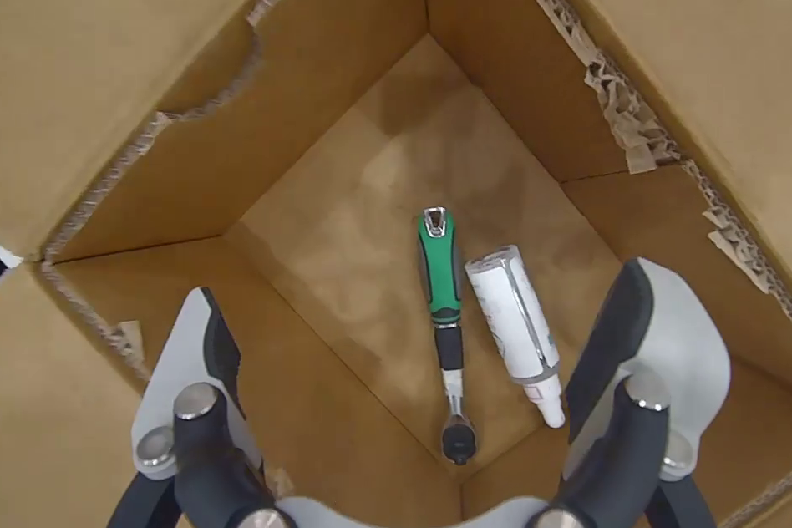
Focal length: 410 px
**gripper aperture needed for the white bottle in cm? No need to be exact.**
4 centimeters.

**Please tell me the depth of the green-handled ratchet wrench as seen from the camera. Answer in cm. No need to be exact.**
29 centimeters.

